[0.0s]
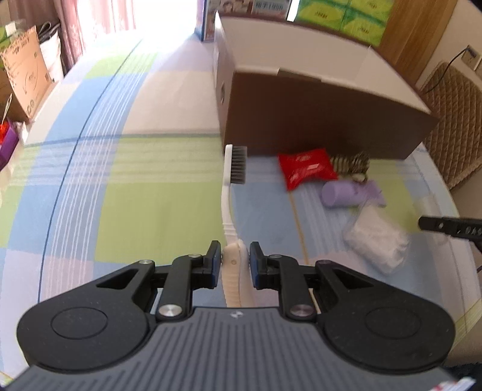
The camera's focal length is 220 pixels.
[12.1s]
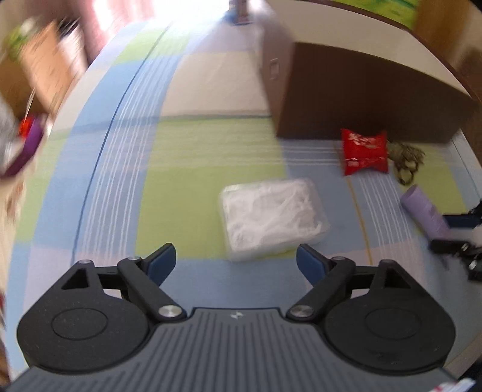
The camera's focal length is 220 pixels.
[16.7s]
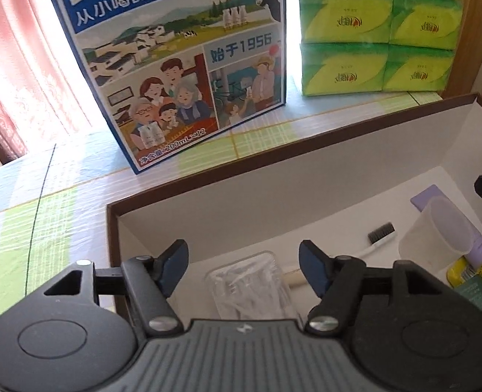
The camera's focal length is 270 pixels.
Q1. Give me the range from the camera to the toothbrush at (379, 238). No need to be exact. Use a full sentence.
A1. The z-distance from the camera to the toothbrush at (379, 238) is 0.24m.

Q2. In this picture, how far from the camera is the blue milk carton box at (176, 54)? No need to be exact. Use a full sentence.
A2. The blue milk carton box at (176, 54) appears at a camera distance of 0.22m.

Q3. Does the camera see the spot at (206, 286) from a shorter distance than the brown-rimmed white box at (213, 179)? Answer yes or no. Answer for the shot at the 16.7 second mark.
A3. No.

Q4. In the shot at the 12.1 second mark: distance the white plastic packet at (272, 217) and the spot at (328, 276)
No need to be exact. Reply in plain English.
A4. Straight-line distance, the white plastic packet at (272, 217) to the spot at (328, 276): 0.10m.

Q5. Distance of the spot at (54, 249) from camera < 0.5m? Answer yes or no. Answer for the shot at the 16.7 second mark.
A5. Yes.

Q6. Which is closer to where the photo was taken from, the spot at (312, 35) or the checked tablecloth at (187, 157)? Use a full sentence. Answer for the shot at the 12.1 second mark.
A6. Of the two, the spot at (312, 35) and the checked tablecloth at (187, 157), the one nearest the camera is the spot at (312, 35).

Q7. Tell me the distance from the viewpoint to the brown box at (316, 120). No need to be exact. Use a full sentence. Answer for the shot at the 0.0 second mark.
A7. The distance between the lens and the brown box at (316, 120) is 0.23m.

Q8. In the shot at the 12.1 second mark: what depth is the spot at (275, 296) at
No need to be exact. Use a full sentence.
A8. The depth of the spot at (275, 296) is 0.17m.

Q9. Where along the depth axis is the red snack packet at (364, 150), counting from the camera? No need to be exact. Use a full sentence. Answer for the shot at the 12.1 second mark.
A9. The image puts the red snack packet at (364, 150) at a depth of 0.21m.

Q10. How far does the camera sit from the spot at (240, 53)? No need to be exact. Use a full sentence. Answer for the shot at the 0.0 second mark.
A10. By my estimate, the spot at (240, 53) is 0.37m from the camera.

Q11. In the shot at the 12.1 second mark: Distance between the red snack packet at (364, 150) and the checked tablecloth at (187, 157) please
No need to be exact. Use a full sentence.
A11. Between the red snack packet at (364, 150) and the checked tablecloth at (187, 157), the distance is 0.19m.

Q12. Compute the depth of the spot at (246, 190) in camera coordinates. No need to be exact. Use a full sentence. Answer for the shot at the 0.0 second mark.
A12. The depth of the spot at (246, 190) is 0.25m.

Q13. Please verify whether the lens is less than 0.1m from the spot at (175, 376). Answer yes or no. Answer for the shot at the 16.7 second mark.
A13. Yes.

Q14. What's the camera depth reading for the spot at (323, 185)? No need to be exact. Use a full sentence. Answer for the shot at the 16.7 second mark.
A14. In camera coordinates, the spot at (323, 185) has a depth of 0.20m.

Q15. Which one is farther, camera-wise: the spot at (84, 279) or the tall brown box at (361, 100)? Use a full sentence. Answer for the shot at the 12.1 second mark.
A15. Between the tall brown box at (361, 100) and the spot at (84, 279), the one that lies farther from the camera is the tall brown box at (361, 100).

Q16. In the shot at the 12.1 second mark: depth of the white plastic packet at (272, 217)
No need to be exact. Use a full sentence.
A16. The camera sees the white plastic packet at (272, 217) at a depth of 0.18m.

